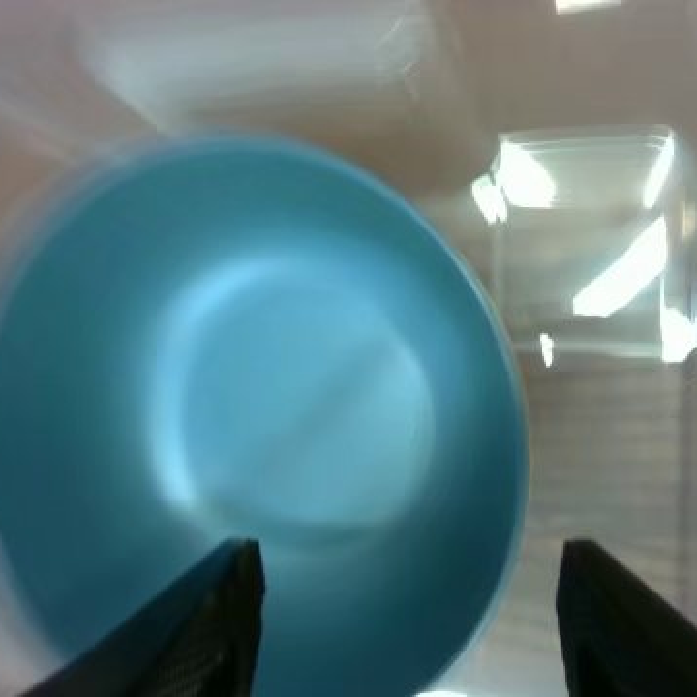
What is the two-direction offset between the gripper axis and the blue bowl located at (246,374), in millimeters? Left 53 millimeters and down 28 millimeters.
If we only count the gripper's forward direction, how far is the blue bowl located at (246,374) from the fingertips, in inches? 4.8 inches.
